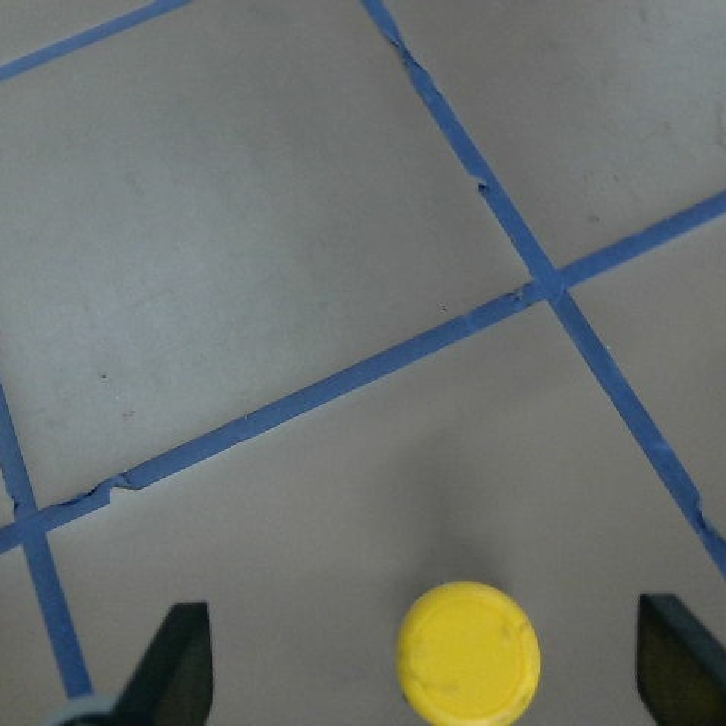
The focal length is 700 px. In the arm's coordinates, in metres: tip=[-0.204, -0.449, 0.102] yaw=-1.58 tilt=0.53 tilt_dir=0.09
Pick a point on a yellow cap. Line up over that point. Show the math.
Yellow cap: pixel (466, 639)
Spot straight below the gripper: (419, 626)
Offset right in the image ~ 0.012 m
Offset up in the image ~ -0.004 m
Image right, in the arm's axes = (cos(yaw), sin(yaw)) = (cos(-1.58), sin(-1.58)) = (-0.009, -1.000)
Image up, in the arm's axes = (-sin(yaw), cos(yaw)) = (1.000, -0.009)
Move = offset right * image right + offset up * image up = 0.012 * (-0.009, -1.000) + (-0.004) * (1.000, -0.009) = (-0.004, -0.012) m
New position = tip + move = (-0.204, -0.449) + (-0.004, -0.012) = (-0.208, -0.461) m
Length of the move = sqrt((-0.004)**2 + (-0.012)**2) = 0.013 m
Lined up before the move (within 0.02 m)? 0.013 < 0.02, so yes
